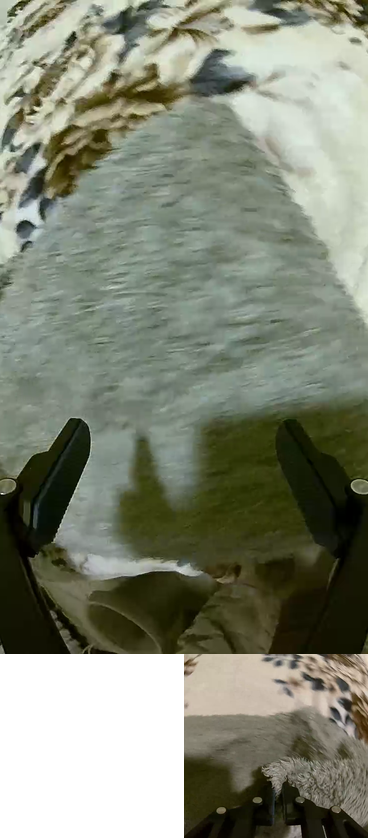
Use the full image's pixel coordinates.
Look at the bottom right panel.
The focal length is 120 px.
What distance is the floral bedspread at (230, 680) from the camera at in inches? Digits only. 5.8
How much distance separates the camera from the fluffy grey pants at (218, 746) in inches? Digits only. 5.2
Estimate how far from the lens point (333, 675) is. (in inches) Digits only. 7.6
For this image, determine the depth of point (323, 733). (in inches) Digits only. 6.2
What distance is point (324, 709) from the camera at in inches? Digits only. 6.9
